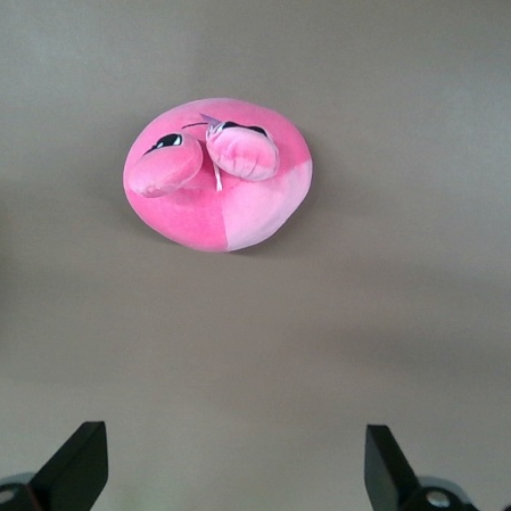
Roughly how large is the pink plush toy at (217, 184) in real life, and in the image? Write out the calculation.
Actual size ≈ 14.0 cm
Endpoints: (217, 99), (217, 250)
Size in the image = 250 - 99 = 151 px
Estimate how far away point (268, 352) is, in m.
0.576
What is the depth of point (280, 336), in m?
0.570
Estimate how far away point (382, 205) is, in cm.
52.2
